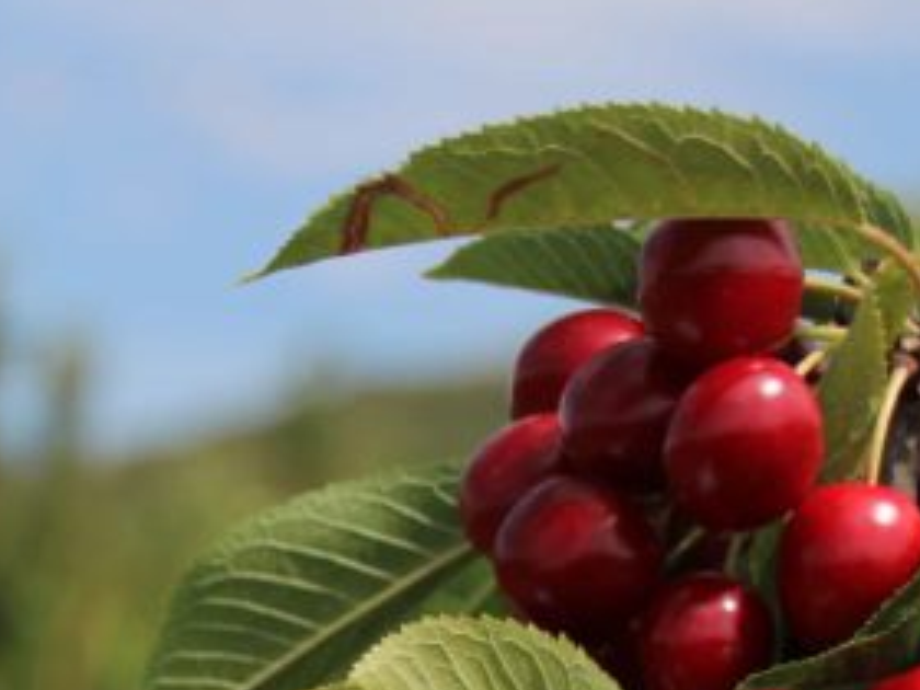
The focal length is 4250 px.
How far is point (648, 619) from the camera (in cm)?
54.7
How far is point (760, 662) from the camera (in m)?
0.540
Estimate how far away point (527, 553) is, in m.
0.546
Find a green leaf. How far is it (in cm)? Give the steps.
Position in the image: (596, 182)
Edges: (287, 241), (878, 188)
Size in the image = sqrt((878 - 287)^2 + (241 - 188)^2) = 593 px
Actual size ≈ 7.4 cm
Distance from the camera = focal length * actual size / size in the image = 4250 * 7.4 / 593 = 53.0 cm
